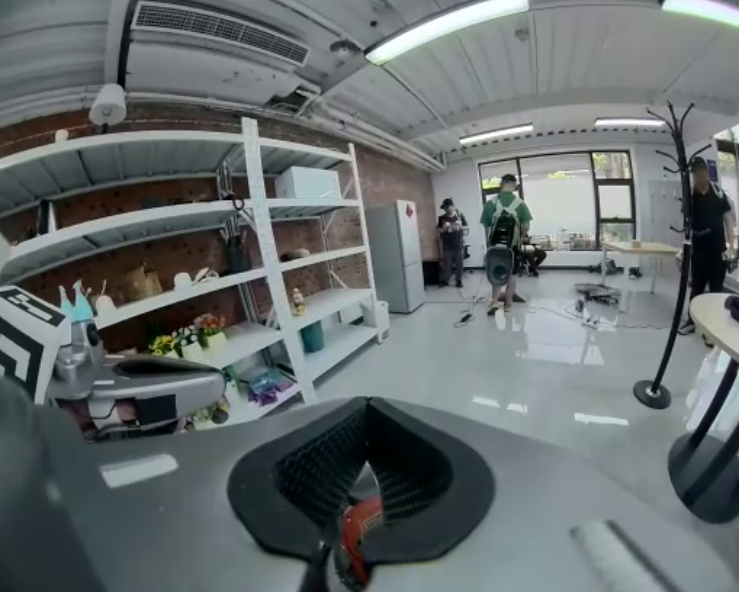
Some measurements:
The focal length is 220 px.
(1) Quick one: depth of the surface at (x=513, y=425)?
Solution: 881 mm
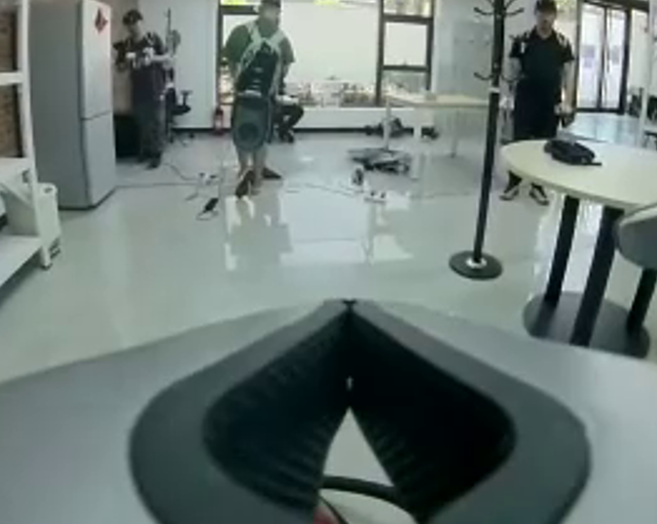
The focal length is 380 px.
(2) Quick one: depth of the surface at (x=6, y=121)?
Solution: 1873 mm
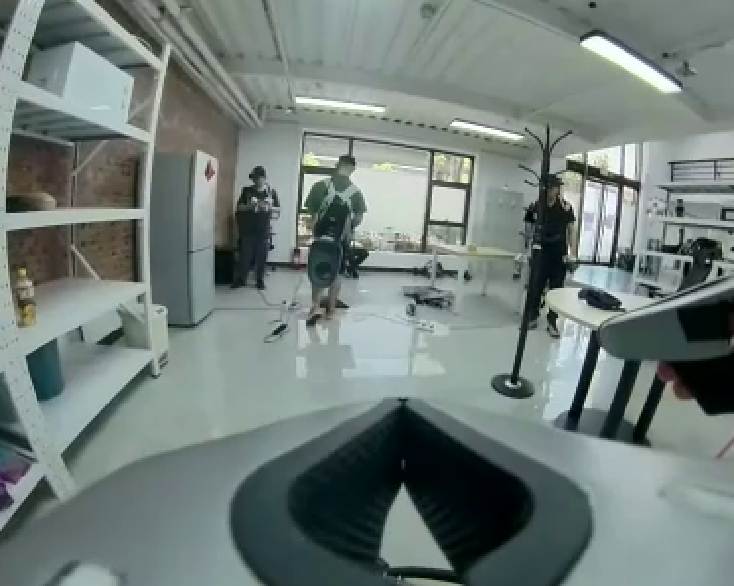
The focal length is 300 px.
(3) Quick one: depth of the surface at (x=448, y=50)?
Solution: 2136 mm
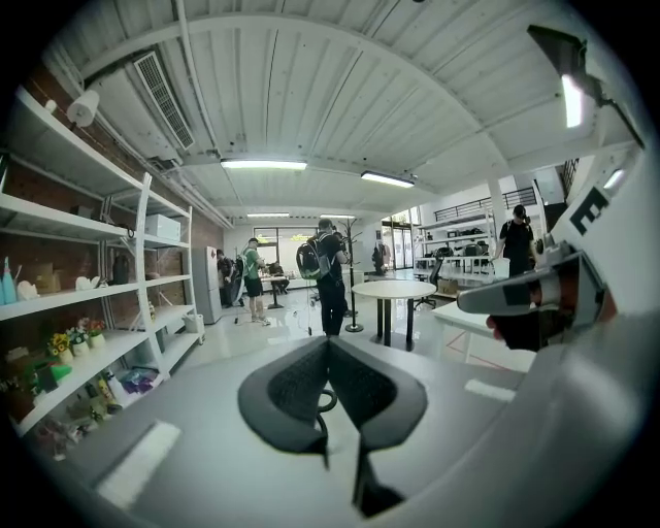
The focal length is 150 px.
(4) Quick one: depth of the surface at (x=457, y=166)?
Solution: 2101 mm
